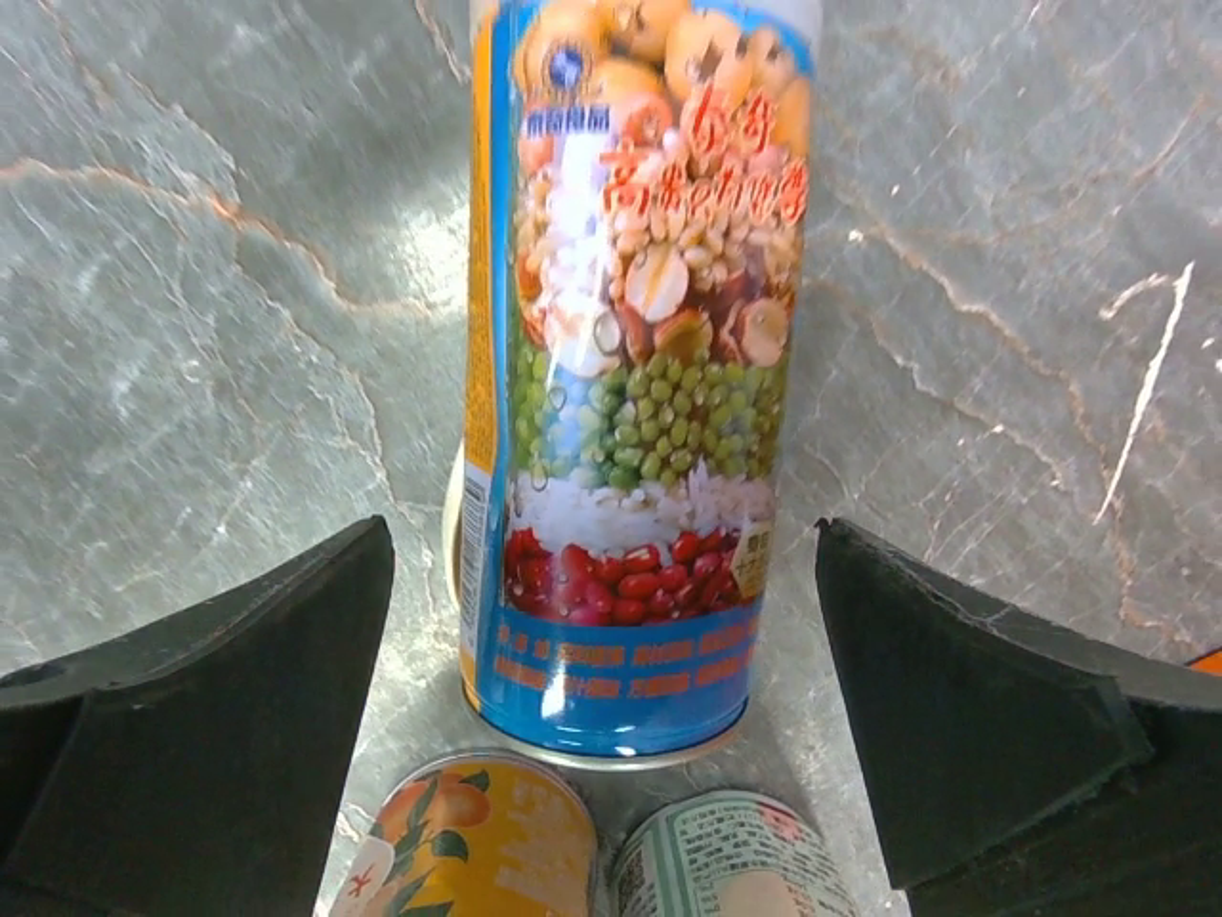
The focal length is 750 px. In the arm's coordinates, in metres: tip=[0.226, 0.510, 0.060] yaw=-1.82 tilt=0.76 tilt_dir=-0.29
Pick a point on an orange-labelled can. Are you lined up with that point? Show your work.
Orange-labelled can: at (482, 835)
Going straight down, the gripper lands at: (601, 545)
Gap right in the picture: about -0.027 m
Gap up in the picture: about -0.072 m
Picture right, in the arm's axes = (cos(yaw), sin(yaw)) = (cos(-1.82), sin(-1.82)) = (-0.247, -0.969)
Picture up, in the arm's axes = (-sin(yaw), cos(yaw)) = (0.969, -0.247)
Move = gap right * picture right + gap up * picture up = -0.027 * (-0.247, -0.969) + (-0.072) * (0.969, -0.247) = (-0.063, 0.044) m
Target = tip + move = (0.226, 0.510) + (-0.063, 0.044) = (0.163, 0.554) m
Length of the move = sqrt((-0.063)^2 + 0.044^2) = 0.077 m
Lined up (within 0.02 m)? 0.077 >= 0.02, so no
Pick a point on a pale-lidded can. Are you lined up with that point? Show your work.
Pale-lidded can: at (642, 142)
Going straight down, the gripper lands at: (601, 545)
Gap right in the picture: about 0.005 m
Gap up in the picture: about 0.069 m
Picture right, in the arm's axes = (cos(yaw), sin(yaw)) = (cos(-1.82), sin(-1.82)) = (-0.247, -0.969)
Picture up, in the arm's axes = (-sin(yaw), cos(yaw)) = (0.969, -0.247)
Move = gap right * picture right + gap up * picture up = 0.005 * (-0.247, -0.969) + 0.069 * (0.969, -0.247) = (0.066, -0.022) m
Target = tip + move = (0.226, 0.510) + (0.066, -0.022) = (0.292, 0.488) m
Length of the move = sqrt(0.066^2 + (-0.022)^2) = 0.070 m
Lined up (within 0.02 m)? 0.070 >= 0.02, so no
